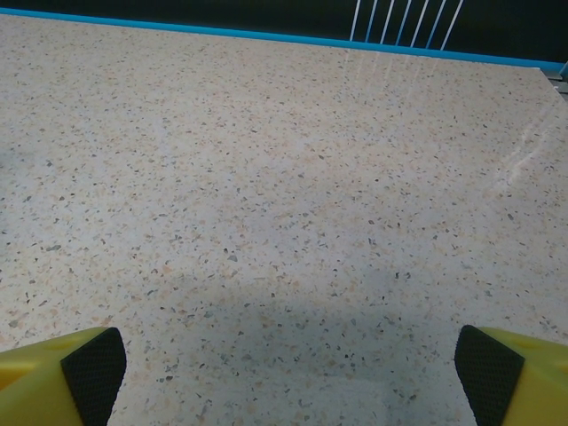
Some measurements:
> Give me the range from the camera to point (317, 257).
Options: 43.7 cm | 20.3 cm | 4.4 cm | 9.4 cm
20.3 cm
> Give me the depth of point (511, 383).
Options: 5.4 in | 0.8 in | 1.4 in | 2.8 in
2.8 in
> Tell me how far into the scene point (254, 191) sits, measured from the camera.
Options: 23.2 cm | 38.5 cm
23.2 cm
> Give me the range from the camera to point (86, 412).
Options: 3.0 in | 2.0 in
3.0 in
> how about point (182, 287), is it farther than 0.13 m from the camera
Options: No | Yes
Yes
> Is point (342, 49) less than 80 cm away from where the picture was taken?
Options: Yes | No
Yes
